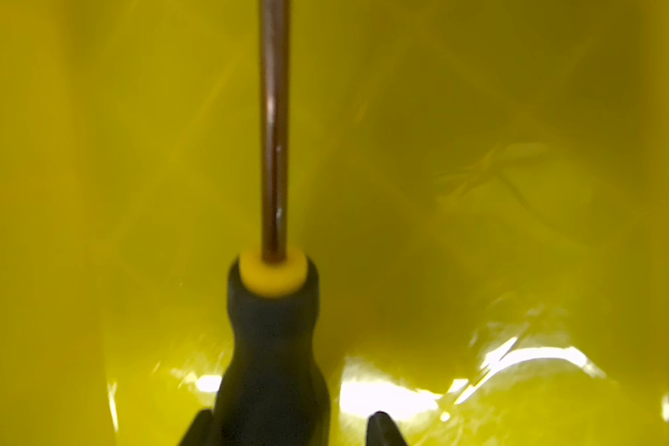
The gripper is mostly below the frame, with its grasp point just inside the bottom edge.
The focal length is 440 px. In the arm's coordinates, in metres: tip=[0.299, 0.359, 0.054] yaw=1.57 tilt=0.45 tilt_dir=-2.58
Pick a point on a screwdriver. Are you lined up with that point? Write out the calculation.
Screwdriver: pixel (272, 402)
Going straight down, the gripper lands at: (316, 430)
Error right in the image ≈ -0.006 m
Error up in the image ≈ 0.011 m
Image right, in the arm's axes = (cos(yaw), sin(yaw)) = (cos(1.57), sin(1.57)) = (0.001, 1.000)
Image up, in the arm's axes = (-sin(yaw), cos(yaw)) = (-1.000, 0.001)
Move = error right × image right + error up × image up = -0.006 × (0.001, 1.000) + 0.011 × (-1.000, 0.001) = (-0.011, -0.006) m
Goal = tip + move = (0.299, 0.359) + (-0.011, -0.006) = (0.288, 0.353) m
Length of the move = √((-0.011)² + (-0.006)²) = 0.013 m
Lined up (within 0.02 m)? 0.013 < 0.02, so yes
